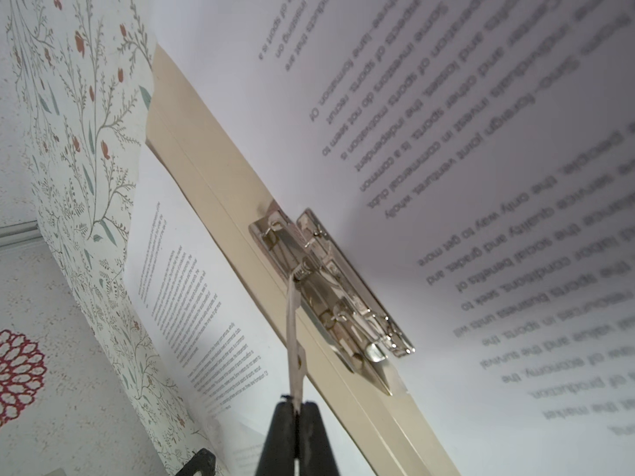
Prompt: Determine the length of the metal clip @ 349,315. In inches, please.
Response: 3.8 in

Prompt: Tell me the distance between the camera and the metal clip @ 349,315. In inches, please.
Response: 5.0 in

